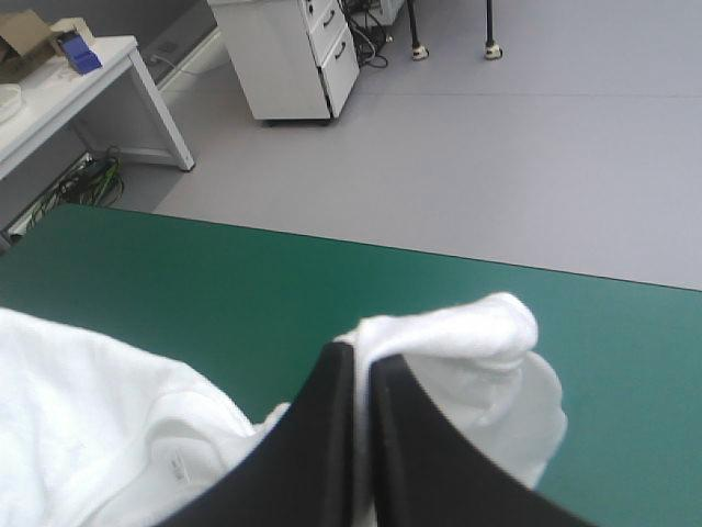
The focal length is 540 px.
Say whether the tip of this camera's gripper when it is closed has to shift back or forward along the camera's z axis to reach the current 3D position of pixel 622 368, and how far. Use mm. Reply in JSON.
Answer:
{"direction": "forward", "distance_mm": 412}

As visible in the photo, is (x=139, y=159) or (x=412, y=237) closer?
(x=412, y=237)

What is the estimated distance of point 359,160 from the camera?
224.3 centimetres

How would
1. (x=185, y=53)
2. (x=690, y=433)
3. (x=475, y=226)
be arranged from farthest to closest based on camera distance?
(x=185, y=53) > (x=475, y=226) > (x=690, y=433)

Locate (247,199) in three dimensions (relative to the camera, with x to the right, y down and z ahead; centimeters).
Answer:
(-41.4, -15.7, 218.2)

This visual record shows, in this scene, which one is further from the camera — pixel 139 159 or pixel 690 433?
pixel 139 159

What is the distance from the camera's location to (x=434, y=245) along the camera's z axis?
1796mm

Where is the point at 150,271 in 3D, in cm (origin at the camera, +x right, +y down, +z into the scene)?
(-28.5, 4.8, 77.8)

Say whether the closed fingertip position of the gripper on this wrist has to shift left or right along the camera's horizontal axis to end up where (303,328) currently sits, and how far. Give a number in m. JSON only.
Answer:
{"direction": "left", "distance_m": 0.057}

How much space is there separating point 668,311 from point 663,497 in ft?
0.641

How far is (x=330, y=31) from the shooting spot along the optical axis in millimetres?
2343

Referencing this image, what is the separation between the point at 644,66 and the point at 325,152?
55.31 inches

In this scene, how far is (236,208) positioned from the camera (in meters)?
2.152

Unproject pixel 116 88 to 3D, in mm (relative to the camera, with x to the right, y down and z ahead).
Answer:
(-954, -613, 2234)

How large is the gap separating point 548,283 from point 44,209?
7.690 ft

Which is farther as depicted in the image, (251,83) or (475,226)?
(251,83)

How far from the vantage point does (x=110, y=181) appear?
2.444 m

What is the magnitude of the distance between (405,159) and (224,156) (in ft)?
2.737

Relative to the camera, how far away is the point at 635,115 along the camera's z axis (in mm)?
2096

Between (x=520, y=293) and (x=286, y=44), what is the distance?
1.879 metres

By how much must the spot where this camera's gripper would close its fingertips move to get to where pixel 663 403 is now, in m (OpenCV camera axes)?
(0.286, 0.120, 0.380)

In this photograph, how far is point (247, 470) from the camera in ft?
0.237

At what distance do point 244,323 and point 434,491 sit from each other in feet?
2.062

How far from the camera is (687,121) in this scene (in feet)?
6.588

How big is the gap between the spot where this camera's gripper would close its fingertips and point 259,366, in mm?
524

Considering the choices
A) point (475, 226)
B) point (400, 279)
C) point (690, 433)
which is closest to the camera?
point (690, 433)

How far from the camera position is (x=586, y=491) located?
46.4cm
